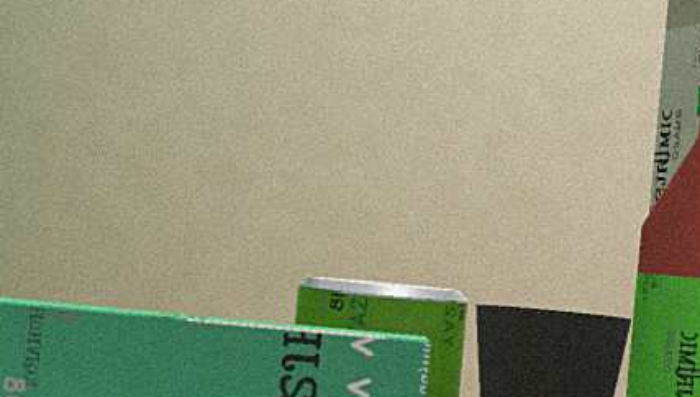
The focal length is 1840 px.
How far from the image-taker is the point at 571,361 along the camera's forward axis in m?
1.01

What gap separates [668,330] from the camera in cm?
78.0

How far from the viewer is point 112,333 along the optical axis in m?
0.65

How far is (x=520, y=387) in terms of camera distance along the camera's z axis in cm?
101.4

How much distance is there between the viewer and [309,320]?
0.78m
